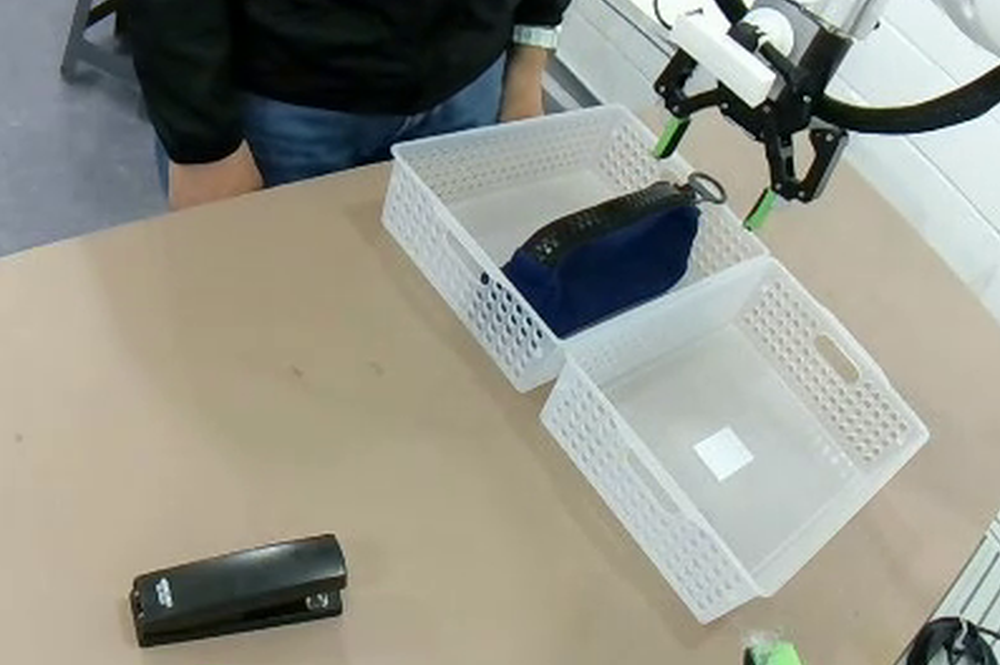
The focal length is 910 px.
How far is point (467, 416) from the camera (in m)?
0.643
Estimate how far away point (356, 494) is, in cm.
57.3
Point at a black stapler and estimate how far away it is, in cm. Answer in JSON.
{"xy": [280, 583], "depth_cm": 47.0}
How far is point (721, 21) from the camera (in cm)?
56.1
